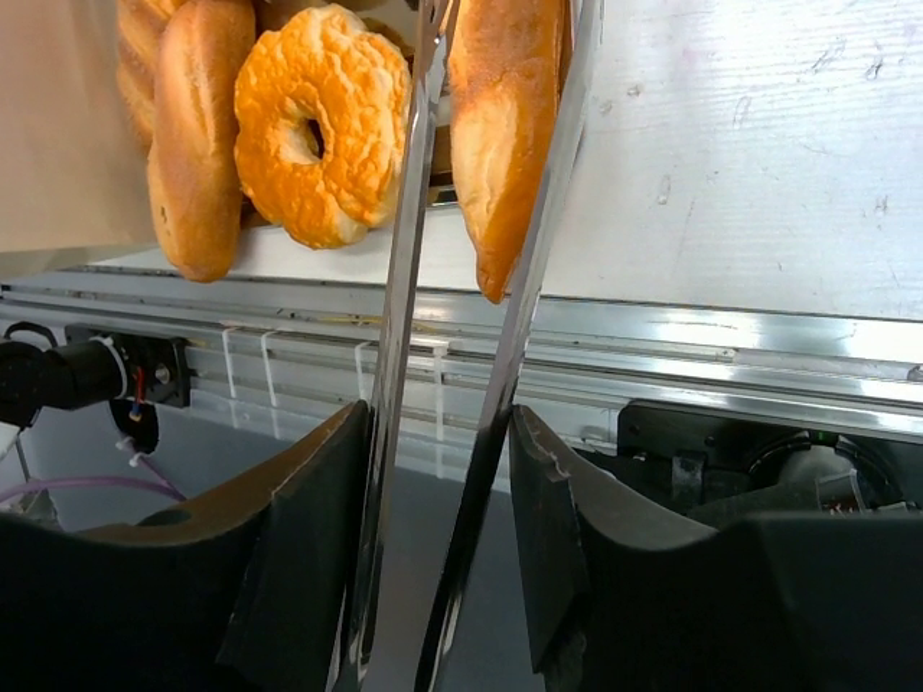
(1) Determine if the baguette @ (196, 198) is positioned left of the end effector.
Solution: Yep.
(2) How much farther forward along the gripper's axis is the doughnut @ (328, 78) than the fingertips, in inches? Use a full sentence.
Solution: To be level with the doughnut @ (328, 78), the gripper must still advance 9.7 in.
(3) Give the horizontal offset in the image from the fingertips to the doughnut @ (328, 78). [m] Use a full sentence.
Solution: The horizontal offset in the image from the tool tip to the doughnut @ (328, 78) is 0.073 m to the left.
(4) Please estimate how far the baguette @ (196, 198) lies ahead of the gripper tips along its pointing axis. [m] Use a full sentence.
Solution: For the fingertips to be even with the baguette @ (196, 198), the arm must advance 0.247 m.
